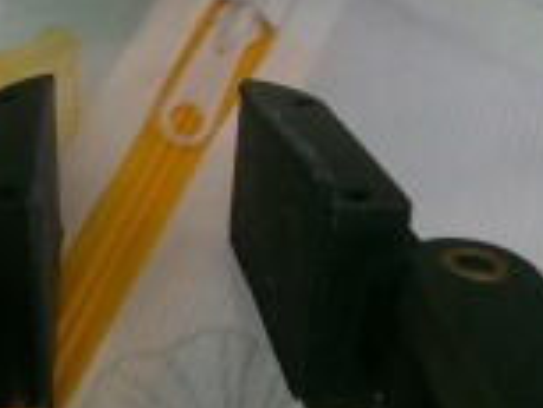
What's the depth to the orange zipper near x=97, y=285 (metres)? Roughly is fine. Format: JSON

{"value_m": 0.11}

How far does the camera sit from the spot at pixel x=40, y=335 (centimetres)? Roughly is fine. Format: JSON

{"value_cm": 8}

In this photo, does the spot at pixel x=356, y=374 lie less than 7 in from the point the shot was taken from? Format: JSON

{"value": true}

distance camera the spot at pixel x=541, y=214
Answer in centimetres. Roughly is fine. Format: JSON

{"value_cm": 14}

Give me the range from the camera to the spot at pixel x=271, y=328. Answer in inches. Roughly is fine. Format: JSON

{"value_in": 4}

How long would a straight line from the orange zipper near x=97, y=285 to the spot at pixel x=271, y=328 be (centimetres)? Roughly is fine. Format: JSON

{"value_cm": 3}

